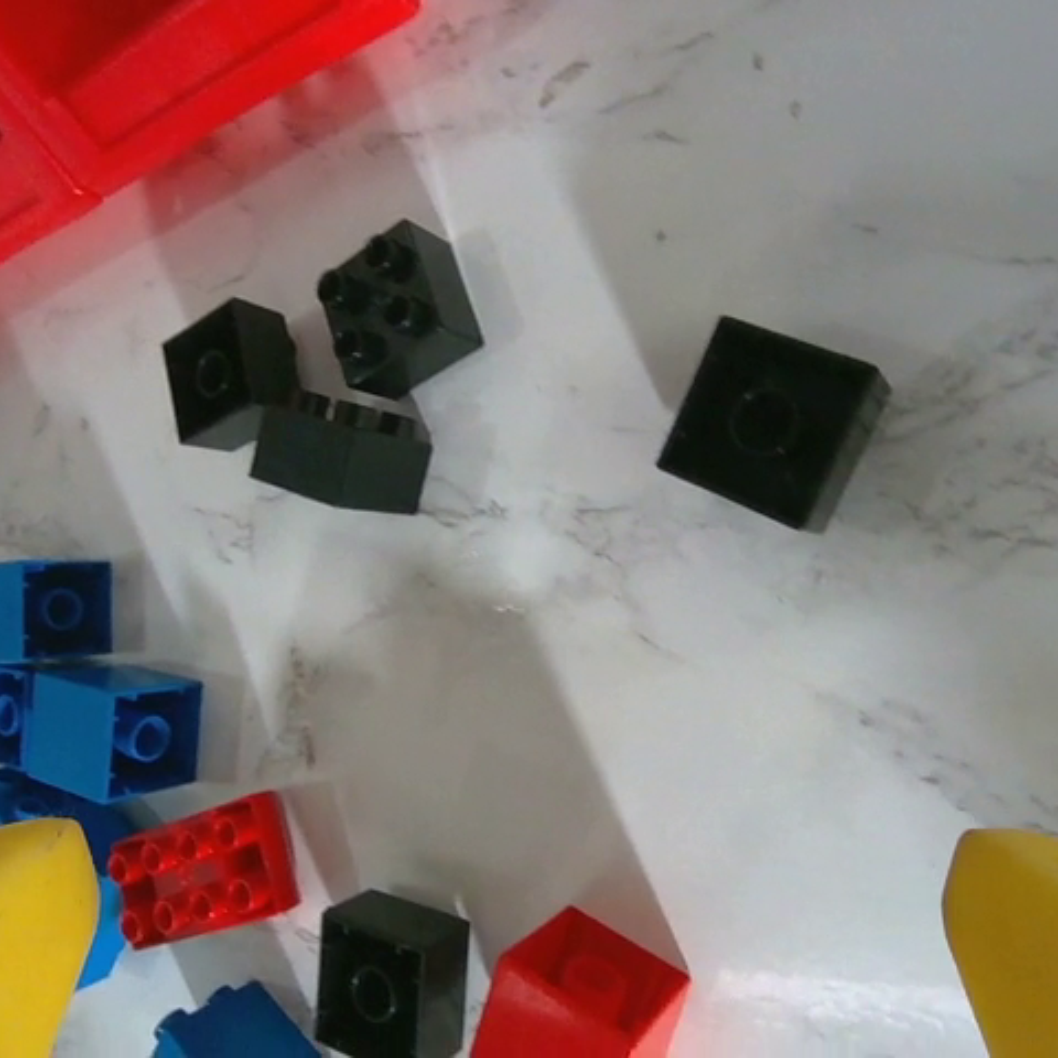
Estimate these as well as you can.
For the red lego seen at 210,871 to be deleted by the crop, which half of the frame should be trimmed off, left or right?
left
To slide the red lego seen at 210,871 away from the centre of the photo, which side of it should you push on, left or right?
right
